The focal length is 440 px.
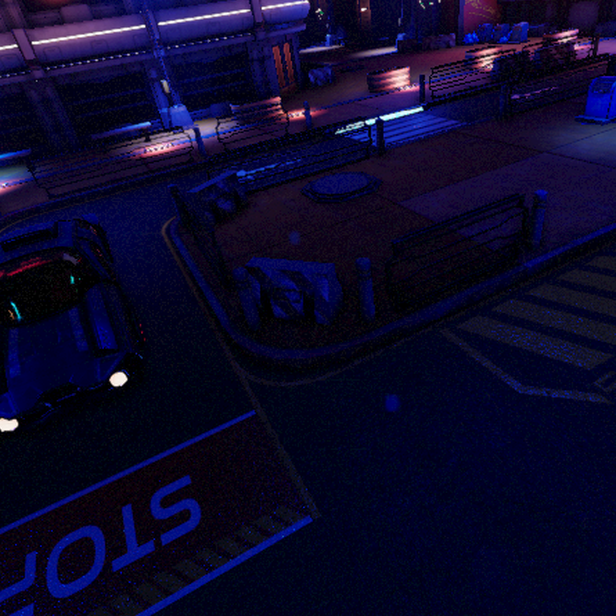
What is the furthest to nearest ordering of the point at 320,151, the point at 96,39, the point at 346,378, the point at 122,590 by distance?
the point at 96,39
the point at 320,151
the point at 346,378
the point at 122,590

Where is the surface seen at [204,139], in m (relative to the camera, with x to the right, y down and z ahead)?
(-4.37, -7.21, 19.25)

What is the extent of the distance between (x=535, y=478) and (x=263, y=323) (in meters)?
4.49

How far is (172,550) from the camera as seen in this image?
4661 mm

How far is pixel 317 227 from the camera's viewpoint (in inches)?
398

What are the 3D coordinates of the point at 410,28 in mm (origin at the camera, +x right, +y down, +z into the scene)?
(8840, -23888, 37375)

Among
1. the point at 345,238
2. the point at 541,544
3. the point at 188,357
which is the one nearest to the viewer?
the point at 541,544

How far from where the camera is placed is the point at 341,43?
4747 cm

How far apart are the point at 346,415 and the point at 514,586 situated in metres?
2.55

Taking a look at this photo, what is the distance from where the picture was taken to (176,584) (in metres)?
4.37

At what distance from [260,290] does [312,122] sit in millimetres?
13949

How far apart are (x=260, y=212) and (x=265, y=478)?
7670 mm

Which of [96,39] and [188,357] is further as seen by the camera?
[96,39]

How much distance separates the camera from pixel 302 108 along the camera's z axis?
21.7 m

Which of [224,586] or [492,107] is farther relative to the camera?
[492,107]

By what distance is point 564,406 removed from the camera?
522cm

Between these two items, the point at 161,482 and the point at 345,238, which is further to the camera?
the point at 345,238

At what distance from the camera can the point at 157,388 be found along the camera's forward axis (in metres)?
6.78

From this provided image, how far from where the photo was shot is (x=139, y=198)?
47.4 feet

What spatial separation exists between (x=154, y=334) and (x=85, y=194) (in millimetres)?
9495

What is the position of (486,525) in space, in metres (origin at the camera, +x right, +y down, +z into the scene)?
(1.77, 2.14, 4.26)

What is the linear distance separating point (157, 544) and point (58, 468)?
197 centimetres

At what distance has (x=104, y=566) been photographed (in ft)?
15.3
